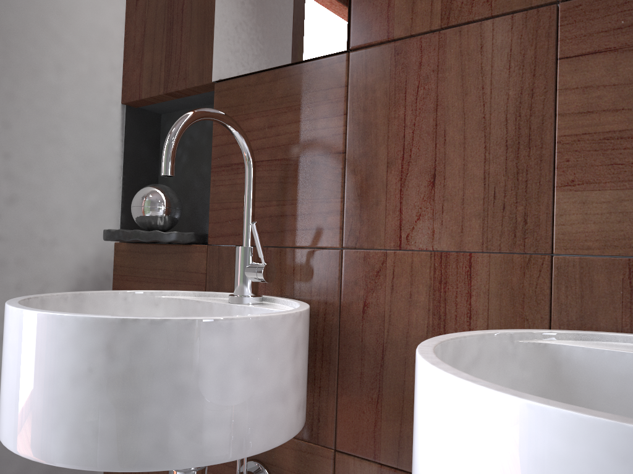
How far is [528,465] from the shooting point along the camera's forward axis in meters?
0.30

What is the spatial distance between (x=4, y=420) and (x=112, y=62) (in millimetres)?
855

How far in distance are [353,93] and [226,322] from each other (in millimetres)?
438

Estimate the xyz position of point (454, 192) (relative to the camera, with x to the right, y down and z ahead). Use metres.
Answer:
(0.19, -0.06, 0.76)

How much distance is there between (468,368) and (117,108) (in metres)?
1.02

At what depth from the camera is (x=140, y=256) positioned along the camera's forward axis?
119 cm

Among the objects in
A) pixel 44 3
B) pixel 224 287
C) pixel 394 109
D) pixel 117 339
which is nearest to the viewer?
pixel 117 339

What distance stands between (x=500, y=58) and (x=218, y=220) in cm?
57

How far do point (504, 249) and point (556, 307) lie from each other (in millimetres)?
95

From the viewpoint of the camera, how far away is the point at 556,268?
2.21 ft

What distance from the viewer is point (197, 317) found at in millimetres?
616

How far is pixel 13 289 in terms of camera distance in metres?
1.08

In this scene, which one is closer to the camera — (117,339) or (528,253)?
(117,339)

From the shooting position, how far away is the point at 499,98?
73 centimetres

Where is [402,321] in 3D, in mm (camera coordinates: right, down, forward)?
(126, 124, 800)

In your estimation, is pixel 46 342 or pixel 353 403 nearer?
pixel 46 342

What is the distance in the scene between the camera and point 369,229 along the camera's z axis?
0.84m

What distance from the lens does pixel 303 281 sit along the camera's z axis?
3.00 feet

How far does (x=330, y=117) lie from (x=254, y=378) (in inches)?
17.7

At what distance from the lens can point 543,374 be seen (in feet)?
1.96

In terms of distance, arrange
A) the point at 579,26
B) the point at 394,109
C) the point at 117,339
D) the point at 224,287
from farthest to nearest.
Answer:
1. the point at 224,287
2. the point at 394,109
3. the point at 579,26
4. the point at 117,339

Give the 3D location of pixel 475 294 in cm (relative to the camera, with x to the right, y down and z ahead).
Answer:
(21, 8, 74)

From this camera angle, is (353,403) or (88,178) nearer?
(353,403)
